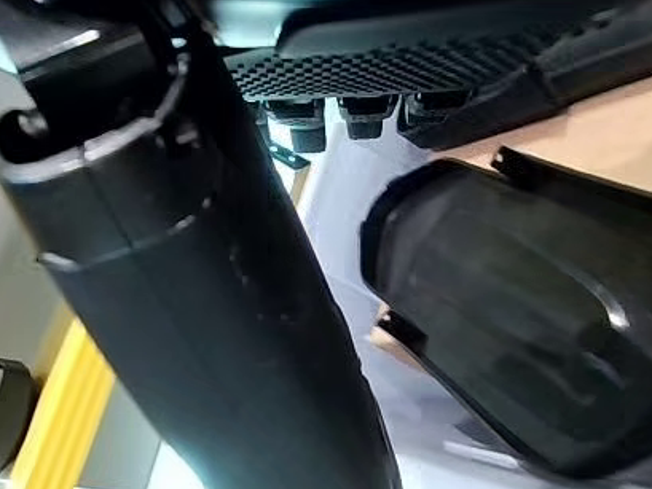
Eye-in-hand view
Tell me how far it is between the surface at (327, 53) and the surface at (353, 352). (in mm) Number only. 45
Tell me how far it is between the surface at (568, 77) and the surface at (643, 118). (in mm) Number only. 56
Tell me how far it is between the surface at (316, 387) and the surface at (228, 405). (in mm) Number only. 13
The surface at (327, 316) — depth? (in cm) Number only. 7.1
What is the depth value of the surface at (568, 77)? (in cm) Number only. 33.7
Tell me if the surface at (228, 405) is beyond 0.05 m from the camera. yes
